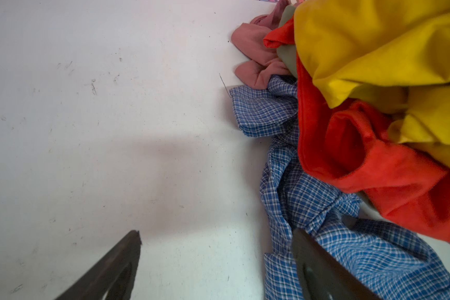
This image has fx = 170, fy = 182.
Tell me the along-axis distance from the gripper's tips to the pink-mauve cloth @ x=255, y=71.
The pink-mauve cloth @ x=255, y=71 is 201 mm ahead.
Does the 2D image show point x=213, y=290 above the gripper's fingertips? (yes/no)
No.
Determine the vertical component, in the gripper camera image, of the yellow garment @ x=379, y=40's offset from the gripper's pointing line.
92 mm up.
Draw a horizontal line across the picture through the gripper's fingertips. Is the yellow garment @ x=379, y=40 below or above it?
In the picture, the yellow garment @ x=379, y=40 is above the gripper's fingertips.
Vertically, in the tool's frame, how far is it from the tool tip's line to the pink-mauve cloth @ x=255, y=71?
Shift 60 mm up to line up.
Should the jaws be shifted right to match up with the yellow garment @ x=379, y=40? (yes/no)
yes
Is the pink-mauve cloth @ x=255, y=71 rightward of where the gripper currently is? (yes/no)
yes
